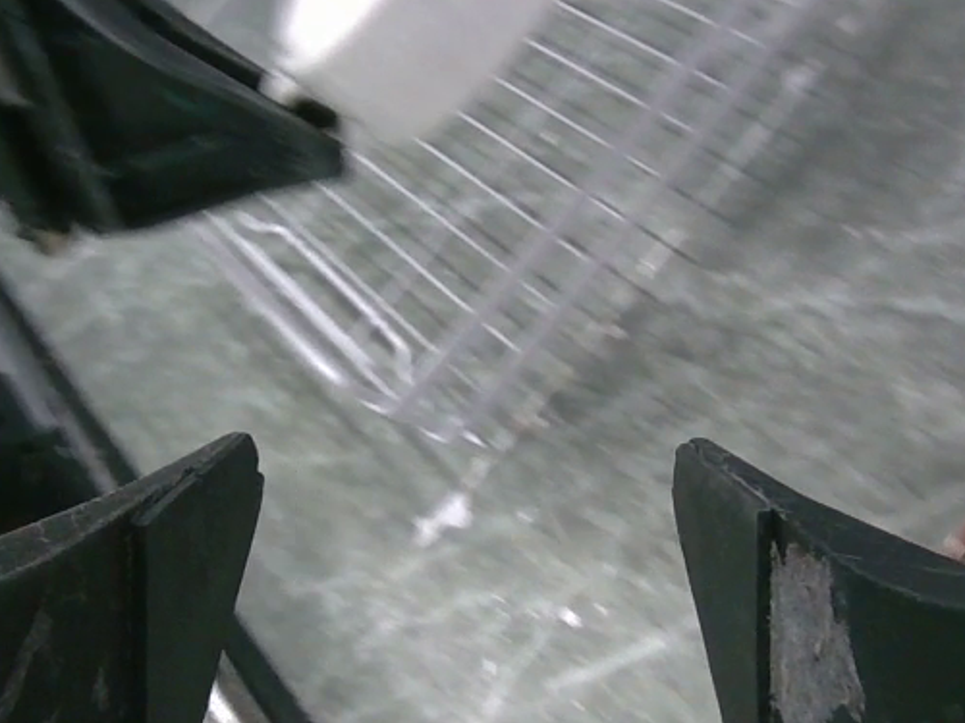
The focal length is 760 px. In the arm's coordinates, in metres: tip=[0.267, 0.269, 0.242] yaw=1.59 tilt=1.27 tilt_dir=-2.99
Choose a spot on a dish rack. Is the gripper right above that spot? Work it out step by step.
Dish rack: at (444, 282)
Spot straight below the gripper: (689, 559)
Offset right in the image ≈ -0.124 m
Offset up in the image ≈ 0.158 m
Image right, in the arm's axes = (cos(yaw), sin(yaw)) = (cos(1.59), sin(1.59)) = (-0.019, 1.000)
Image up, in the arm's axes = (-sin(yaw), cos(yaw)) = (-1.000, -0.019)
Move = offset right × image right + offset up × image up = -0.124 × (-0.019, 1.000) + 0.158 × (-1.000, -0.019) = (-0.156, -0.127) m
New position = tip + move = (0.267, 0.269) + (-0.156, -0.127) = (0.111, 0.142) m
Distance to move = √((-0.156)² + (-0.127)²) = 0.201 m
Lined up (within 0.02 m)? 0.201 ≥ 0.02, so no
